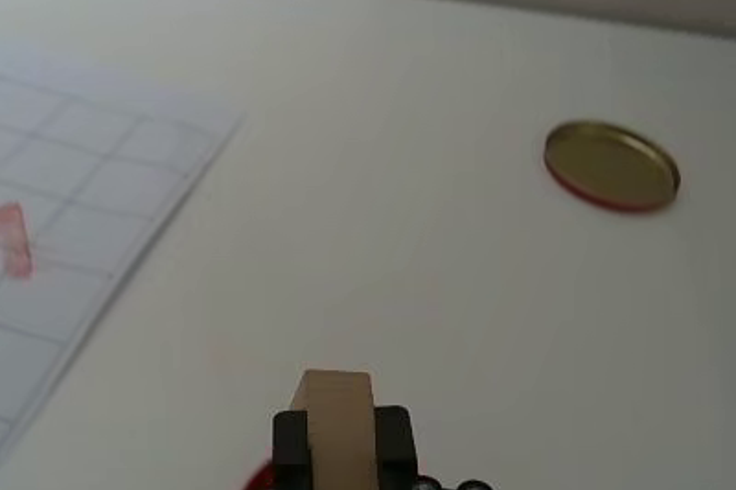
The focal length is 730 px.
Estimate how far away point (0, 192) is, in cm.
29.9
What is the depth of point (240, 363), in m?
0.254
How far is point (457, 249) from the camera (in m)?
0.306
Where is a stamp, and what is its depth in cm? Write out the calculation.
Pixel: (335, 437)
Edges: (313, 475), (378, 469)
Span in the image = sqrt((378 - 313)^2 + (475 - 469)^2) = 65 px
Real span ≈ 1.4 cm
Distance from the camera = focal length * real span / span in the image = 730 * 1.4 / 65 = 15.7 cm
